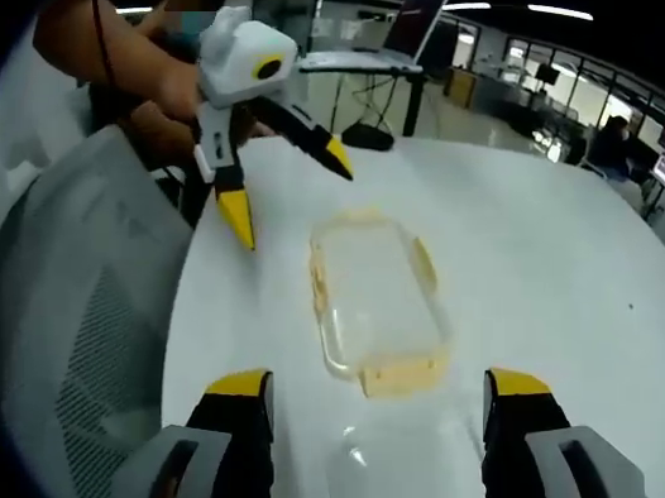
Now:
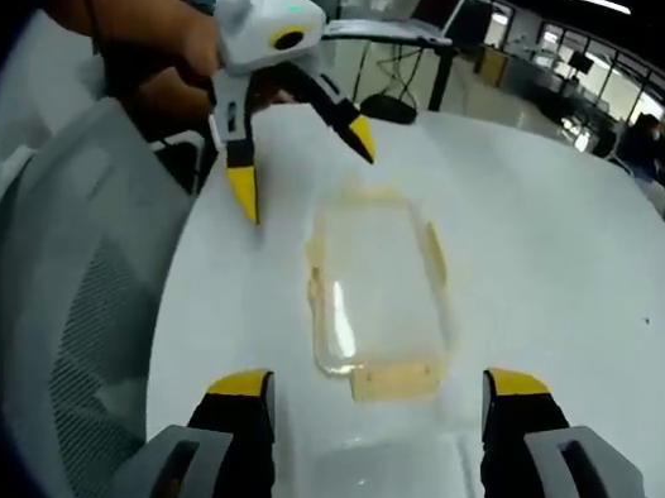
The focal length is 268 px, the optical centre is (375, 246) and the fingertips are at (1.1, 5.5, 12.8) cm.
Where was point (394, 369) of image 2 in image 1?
[402, 366]
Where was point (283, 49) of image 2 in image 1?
[263, 79]
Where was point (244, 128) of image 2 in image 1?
[231, 155]
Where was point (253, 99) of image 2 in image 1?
[235, 130]
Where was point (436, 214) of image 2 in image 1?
[422, 230]
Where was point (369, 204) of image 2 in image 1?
[359, 224]
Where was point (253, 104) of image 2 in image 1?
[235, 135]
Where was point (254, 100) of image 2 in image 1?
[236, 132]
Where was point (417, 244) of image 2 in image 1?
[407, 256]
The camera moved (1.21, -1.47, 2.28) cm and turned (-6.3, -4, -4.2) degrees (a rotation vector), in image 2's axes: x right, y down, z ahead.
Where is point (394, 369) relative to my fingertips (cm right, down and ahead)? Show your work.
In image 1: (402, 366)
Lens distortion: small
Without the rotation = (402, 366) rotated by (6.3, 4, 4.2) degrees = (412, 335)
Shift in y = 335 − 369 = -34 px
Pixels from centre = 335 − 246 = 89 px
Depth = (focal length × move down − pixels from centre × move ahead) ÷ shift = (268 × (-1.47) − 89 × 2.28) ÷ (-34) = (-393.96 − 202.92) ÷ (-34) = -596.88 ÷ (-34) = 17.6 cm
Right of the camera ≈ 1.4 cm
Down from the camera ≈ 8.8 cm
Offset = (right, down, depth) − fingertips = (1.4, 8.8, 17.6) − (1.1, 5.5, 12.8) = (0.3, 3.3, 4.8) cm
Between the fingers? no
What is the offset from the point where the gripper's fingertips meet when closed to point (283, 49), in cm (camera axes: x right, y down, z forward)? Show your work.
In image 1: (263, 79)
Lens distortion: too large to triangulate
Depth by eye ≈ 14.7 cm
Right of the camera ≈ -6.6 cm
Down from the camera ≈ -14.2 cm
Offset = (right, down, depth) − fingertips = (-6.6, -14.2, 14.7) − (1.1, 5.5, 12.8) = (-7.7, -19.7, 1.9) cm
Between the fingers? no
